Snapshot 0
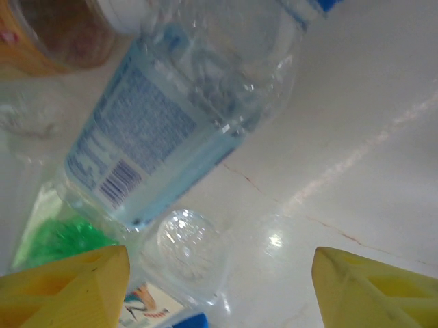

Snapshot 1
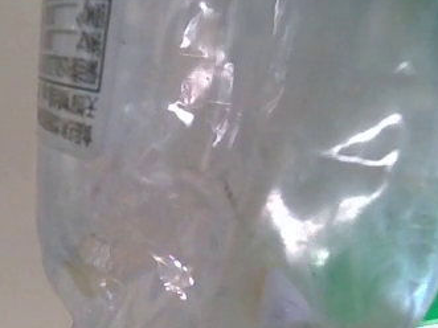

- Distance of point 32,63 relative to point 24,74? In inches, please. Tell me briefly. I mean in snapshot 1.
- Measured in 3D, the distance from point 24,74 to point 32,63 is 0.3 inches.
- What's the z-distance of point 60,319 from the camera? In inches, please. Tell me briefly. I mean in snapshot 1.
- Point 60,319 lies at roughly 10.0 inches from the camera.
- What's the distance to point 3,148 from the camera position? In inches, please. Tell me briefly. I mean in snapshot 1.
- Relative to the camera, point 3,148 sits at a depth of 10.8 inches.
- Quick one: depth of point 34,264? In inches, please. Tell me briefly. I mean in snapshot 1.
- In camera coordinates, point 34,264 has a depth of 10.3 inches.
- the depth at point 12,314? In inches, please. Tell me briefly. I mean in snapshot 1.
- In camera coordinates, point 12,314 has a depth of 10.0 inches.
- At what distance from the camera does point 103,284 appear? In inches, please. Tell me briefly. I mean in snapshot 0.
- Point 103,284 lies at roughly 3.0 inches from the camera.
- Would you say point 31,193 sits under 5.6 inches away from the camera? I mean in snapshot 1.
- No
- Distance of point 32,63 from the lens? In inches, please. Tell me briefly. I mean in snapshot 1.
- From the lens, point 32,63 is about 11.3 inches away.
